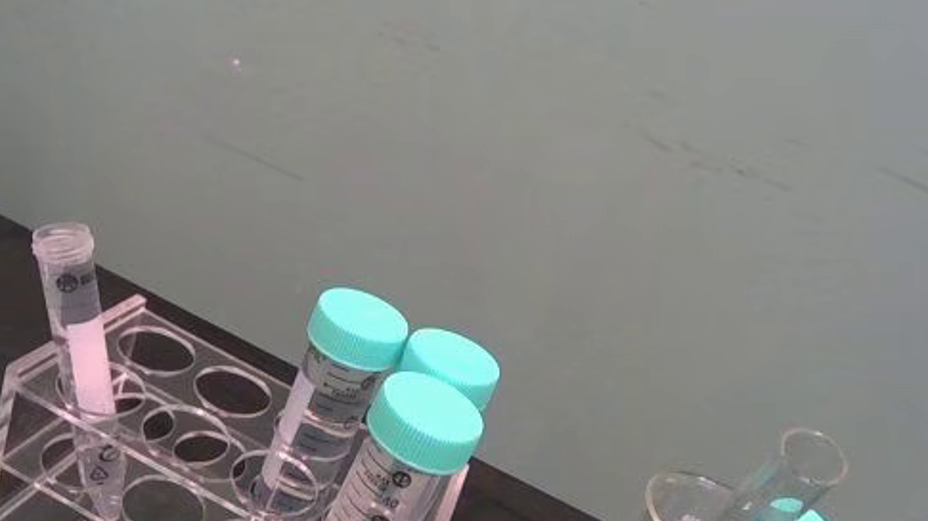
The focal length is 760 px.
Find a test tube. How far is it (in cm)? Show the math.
Pixel: (75, 341)
Endpoints: (60, 375), (109, 368)
Apparent size = √((109 - 60)² + (375 - 368)²) = 49 px
Real size ≈ 1.6 cm
Distance = focal length × real size / apparent size = 760 × 1.6 / 49 = 24.8 cm
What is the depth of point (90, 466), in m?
0.28
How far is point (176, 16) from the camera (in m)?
0.76
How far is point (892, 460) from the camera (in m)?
0.70
